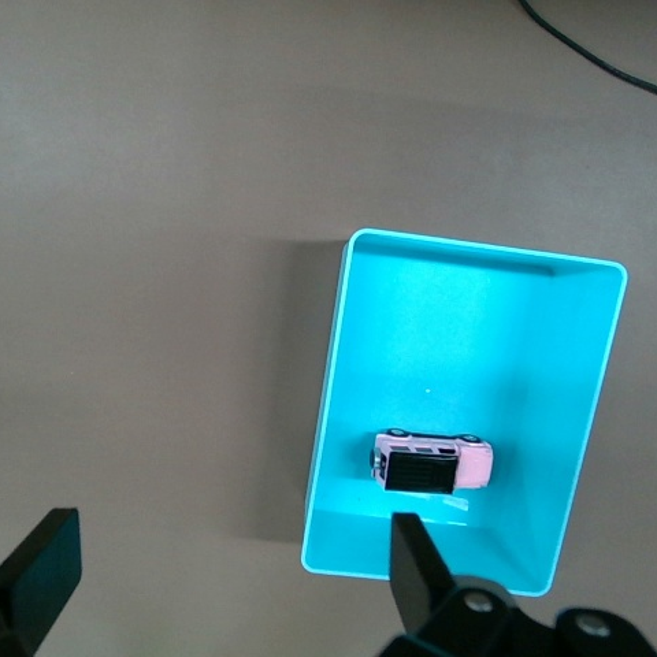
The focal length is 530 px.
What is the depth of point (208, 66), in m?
0.488
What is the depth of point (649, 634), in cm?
58.7
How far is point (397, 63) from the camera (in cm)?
48.8
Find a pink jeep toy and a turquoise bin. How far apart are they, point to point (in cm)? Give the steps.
Pink jeep toy: pixel (412, 461), depth ≈ 50.8 cm
Turquoise bin: pixel (482, 341), depth ≈ 53.4 cm
Gap across the image ≈ 13.9 cm
Depth gap = 53.4 − 50.8 = 2.6 cm
Straight-line distance = √(gap across the image² + depth gap²) = √(13.9² + 2.6²) = 14.1 cm
